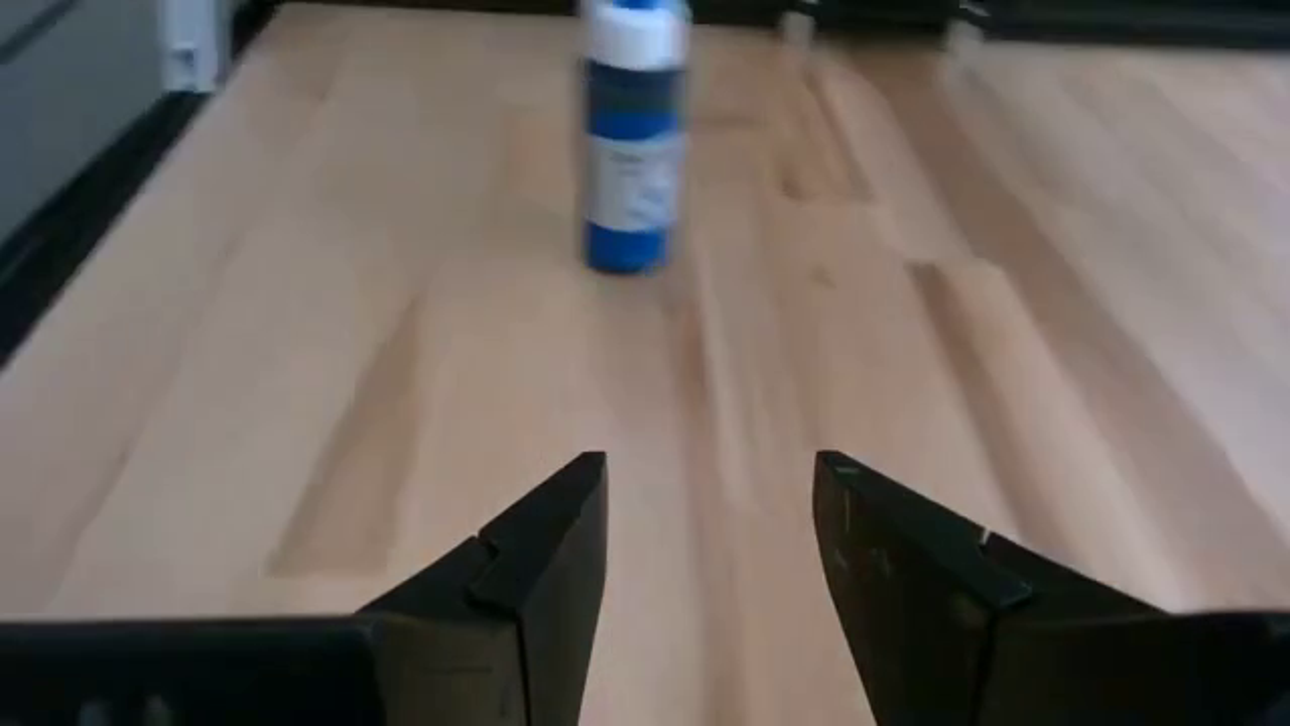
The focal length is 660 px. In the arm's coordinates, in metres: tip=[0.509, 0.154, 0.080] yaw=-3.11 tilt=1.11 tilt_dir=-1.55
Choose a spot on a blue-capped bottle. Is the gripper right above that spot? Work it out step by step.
Blue-capped bottle: pixel (619, 220)
Going straight down, the gripper lands at: (692, 651)
Gap right in the image ≈ -0.023 m
Gap up in the image ≈ 0.137 m
Image right, in the arm's axes = (cos(yaw), sin(yaw)) = (cos(-3.11), sin(-3.11)) = (-1.000, -0.032)
Image up, in the arm's axes = (-sin(yaw), cos(yaw)) = (0.032, -1.000)
Move = gap right * image right + gap up * image up = -0.023 * (-1.000, -0.032) + 0.137 * (0.032, -1.000) = (0.027, -0.136) m
New position = tip + move = (0.509, 0.154) + (0.027, -0.136) = (0.536, 0.018) m
Distance to move = sqrt(0.027^2 + (-0.136)^2) = 0.139 m
Lined up (within 0.02 m)? 0.139 >= 0.02, so no
